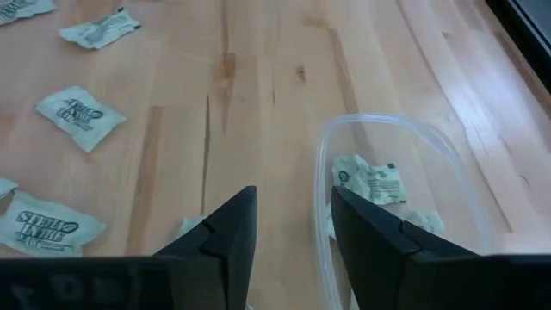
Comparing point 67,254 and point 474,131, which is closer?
point 67,254

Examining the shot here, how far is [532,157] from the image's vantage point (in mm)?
253

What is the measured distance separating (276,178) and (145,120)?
10.8 centimetres

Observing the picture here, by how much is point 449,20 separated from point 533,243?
0.270 m

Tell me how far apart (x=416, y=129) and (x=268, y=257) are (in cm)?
17.2

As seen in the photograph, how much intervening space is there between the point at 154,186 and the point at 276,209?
8.4 cm

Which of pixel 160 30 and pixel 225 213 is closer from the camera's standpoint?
pixel 225 213

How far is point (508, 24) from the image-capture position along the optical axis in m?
0.353

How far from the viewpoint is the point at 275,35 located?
0.924 feet

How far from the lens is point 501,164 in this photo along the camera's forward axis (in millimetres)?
243

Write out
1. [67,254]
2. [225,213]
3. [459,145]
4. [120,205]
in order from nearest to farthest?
[225,213], [67,254], [120,205], [459,145]

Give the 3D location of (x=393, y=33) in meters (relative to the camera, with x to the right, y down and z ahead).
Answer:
(0.135, -0.135, 0.314)

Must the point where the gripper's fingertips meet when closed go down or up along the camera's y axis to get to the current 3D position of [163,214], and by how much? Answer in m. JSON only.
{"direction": "down", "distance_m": 0.021}

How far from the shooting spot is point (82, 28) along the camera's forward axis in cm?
24.1

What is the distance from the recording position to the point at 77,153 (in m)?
0.192

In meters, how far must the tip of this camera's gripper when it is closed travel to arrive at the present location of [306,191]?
0.096

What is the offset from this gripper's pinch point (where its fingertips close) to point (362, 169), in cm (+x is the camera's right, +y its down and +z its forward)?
(5.5, -0.7, 10.0)

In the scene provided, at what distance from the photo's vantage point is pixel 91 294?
0.036 metres

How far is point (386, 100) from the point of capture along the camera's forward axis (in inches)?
10.27

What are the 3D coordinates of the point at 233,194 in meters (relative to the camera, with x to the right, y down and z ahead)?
(-0.028, 0.028, 0.195)

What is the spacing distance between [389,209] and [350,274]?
130mm

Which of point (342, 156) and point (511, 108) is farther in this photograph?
point (511, 108)

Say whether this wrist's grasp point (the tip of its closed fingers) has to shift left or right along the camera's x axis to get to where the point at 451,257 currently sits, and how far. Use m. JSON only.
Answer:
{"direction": "right", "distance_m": 0.027}

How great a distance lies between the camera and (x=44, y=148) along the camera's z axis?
0.622 feet

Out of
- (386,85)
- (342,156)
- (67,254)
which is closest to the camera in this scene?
(67,254)

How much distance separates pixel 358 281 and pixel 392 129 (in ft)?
0.612

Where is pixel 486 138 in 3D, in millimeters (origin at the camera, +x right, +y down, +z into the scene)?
(196, -14, 256)
